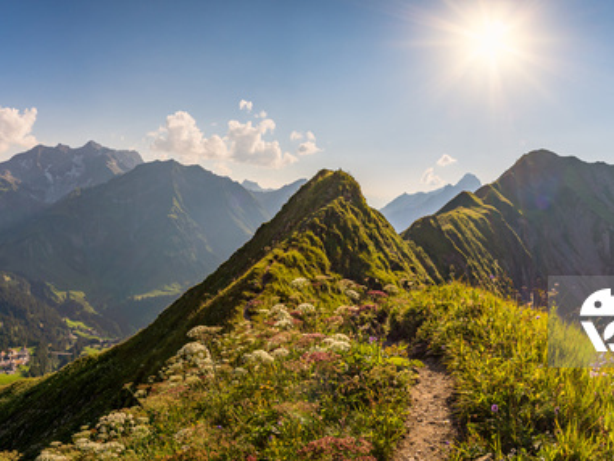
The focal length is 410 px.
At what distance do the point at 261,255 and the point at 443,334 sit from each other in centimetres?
4405

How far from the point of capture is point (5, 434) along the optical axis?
35.1m

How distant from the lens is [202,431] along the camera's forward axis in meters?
9.64

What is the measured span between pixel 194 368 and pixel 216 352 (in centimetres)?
139

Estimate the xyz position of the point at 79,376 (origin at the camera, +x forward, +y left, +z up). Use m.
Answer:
(39.92, 22.65, -14.64)

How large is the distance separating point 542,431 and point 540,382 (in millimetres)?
1046

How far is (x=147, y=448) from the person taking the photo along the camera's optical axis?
10.2 meters

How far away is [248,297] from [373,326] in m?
20.4

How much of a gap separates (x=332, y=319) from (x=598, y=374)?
24.0 ft

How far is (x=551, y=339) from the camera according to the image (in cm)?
998

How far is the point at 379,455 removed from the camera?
8.01m

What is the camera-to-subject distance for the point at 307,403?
918 cm

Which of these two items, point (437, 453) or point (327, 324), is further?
point (327, 324)

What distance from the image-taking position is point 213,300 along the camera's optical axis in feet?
124

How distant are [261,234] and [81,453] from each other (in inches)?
2687

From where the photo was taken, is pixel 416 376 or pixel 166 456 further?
pixel 416 376

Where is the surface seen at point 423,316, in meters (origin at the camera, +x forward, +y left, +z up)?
(14.20, -3.98, -3.01)

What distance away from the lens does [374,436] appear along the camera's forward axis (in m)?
8.18

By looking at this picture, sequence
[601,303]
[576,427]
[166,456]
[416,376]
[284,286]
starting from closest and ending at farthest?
[576,427] → [166,456] → [416,376] → [601,303] → [284,286]

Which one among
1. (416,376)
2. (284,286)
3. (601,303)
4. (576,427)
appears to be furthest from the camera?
(284,286)

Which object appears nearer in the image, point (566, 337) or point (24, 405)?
point (566, 337)

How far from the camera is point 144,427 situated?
1090 centimetres

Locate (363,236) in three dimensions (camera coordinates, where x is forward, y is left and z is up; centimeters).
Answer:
(7257, -989, -120)
